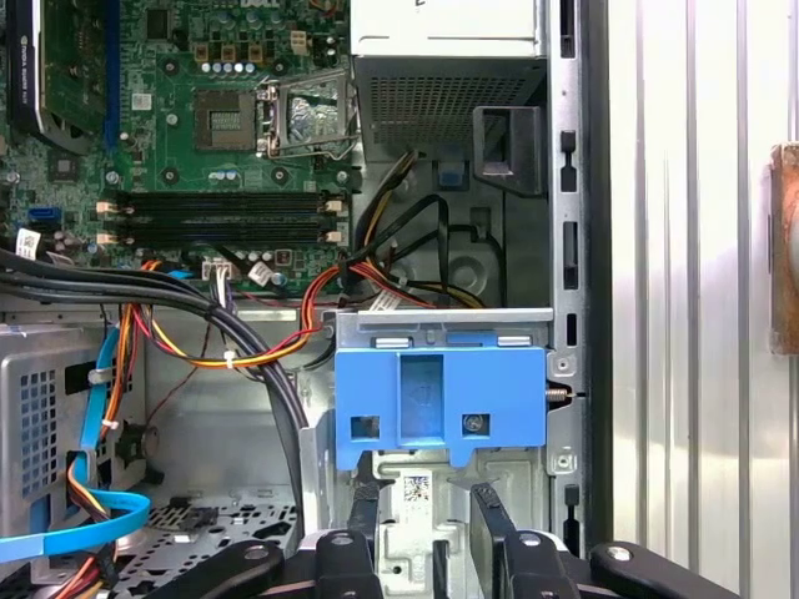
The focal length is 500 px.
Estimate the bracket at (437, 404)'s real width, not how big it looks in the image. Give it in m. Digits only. 0.05
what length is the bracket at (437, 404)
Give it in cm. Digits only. 8
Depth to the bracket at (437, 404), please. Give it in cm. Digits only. 19
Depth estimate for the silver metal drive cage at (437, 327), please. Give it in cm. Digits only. 20
